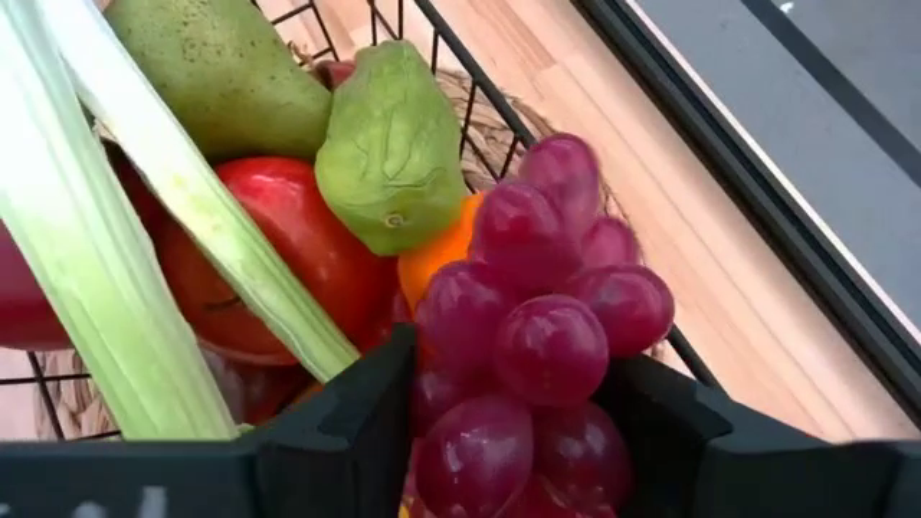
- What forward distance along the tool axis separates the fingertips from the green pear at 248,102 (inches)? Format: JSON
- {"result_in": 3.1}
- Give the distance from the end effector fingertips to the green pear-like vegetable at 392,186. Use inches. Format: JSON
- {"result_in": 2.0}
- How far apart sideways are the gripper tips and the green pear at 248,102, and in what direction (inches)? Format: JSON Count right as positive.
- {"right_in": -3.3}
